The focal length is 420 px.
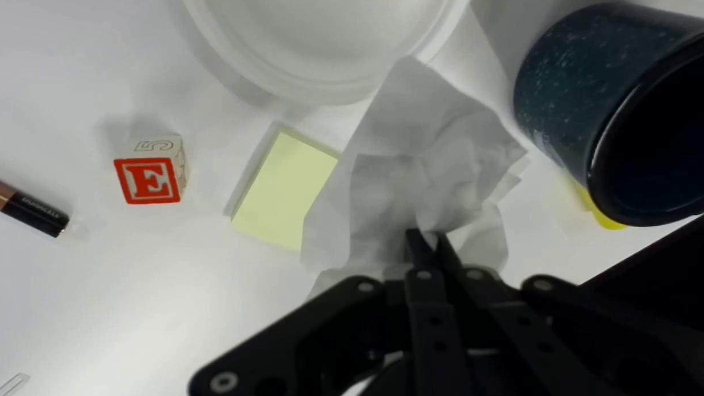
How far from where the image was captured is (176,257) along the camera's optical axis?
302 mm

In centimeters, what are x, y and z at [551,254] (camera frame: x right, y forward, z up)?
(17.1, 36.0, -4.8)

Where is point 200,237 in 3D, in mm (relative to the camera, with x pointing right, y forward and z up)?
(-107, 296, -28)

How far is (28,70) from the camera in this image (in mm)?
222

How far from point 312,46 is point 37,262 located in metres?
0.237

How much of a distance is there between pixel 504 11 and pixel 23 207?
30.8cm

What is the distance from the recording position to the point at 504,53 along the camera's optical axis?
256mm

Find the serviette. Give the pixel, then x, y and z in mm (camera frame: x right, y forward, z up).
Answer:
(384, 207), at (12, 157, -3)

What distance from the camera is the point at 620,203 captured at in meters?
0.214

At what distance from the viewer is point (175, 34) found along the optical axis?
223mm

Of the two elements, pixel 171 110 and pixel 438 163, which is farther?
pixel 171 110

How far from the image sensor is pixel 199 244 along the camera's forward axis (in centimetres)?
29.9

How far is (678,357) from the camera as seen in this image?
9.2 cm

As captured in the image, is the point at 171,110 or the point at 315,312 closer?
the point at 315,312

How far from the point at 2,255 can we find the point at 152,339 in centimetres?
12.2

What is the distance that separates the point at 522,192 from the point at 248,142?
0.205 meters

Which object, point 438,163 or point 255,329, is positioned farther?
point 255,329

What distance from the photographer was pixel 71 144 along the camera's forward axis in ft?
0.809
